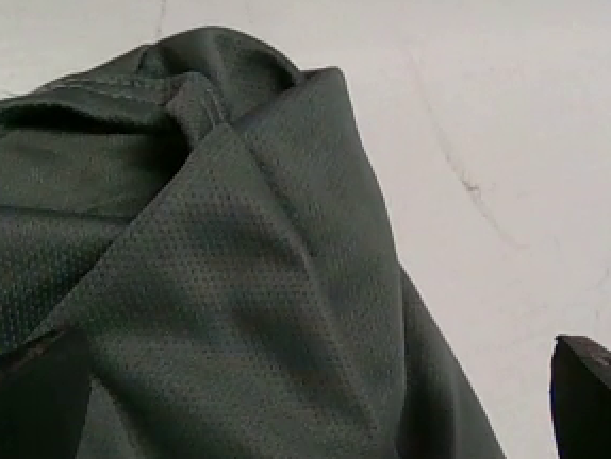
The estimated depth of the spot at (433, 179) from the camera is 22.5 centimetres.
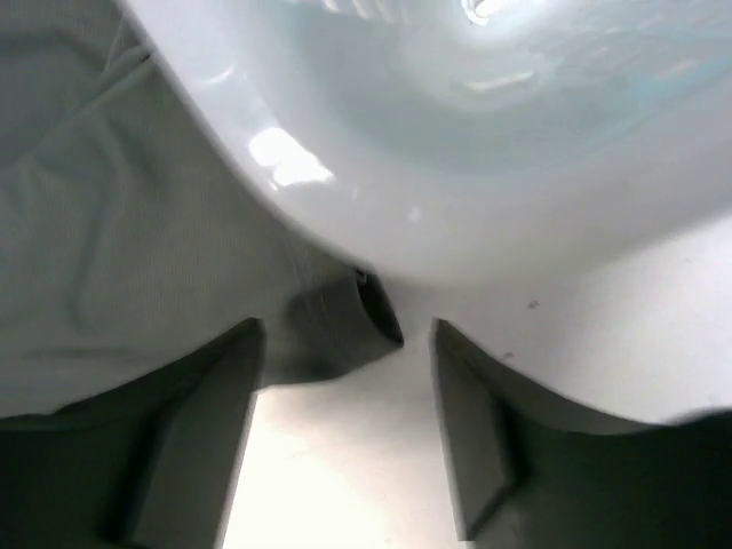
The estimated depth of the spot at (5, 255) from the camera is 19.8 centimetres.
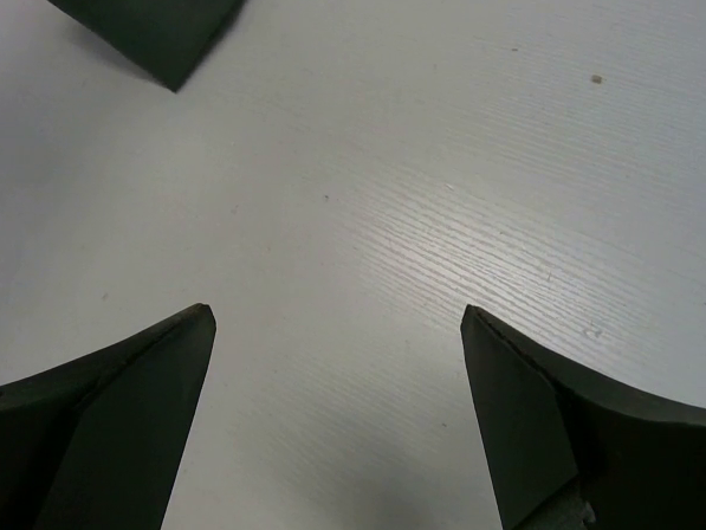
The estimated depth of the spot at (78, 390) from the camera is 8.0 centimetres.
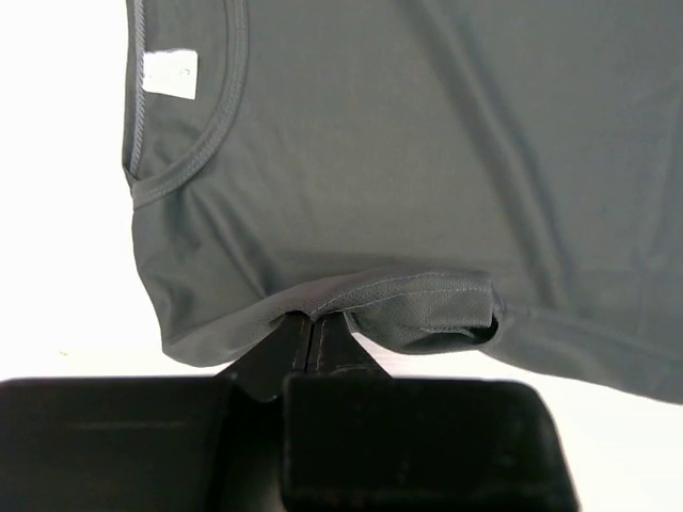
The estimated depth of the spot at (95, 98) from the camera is 24.5 centimetres.
